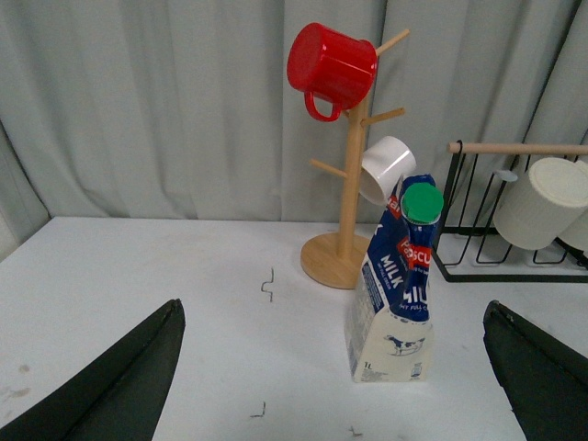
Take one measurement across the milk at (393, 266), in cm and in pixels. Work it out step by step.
Physical size ≈ 20.2 cm
Edge pixels: (385, 381), (400, 178)
Size in pixels = √((400 − 385)² + (381 − 178)²) = 204 px
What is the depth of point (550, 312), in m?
0.47
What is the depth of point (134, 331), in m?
0.08
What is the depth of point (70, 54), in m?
0.47
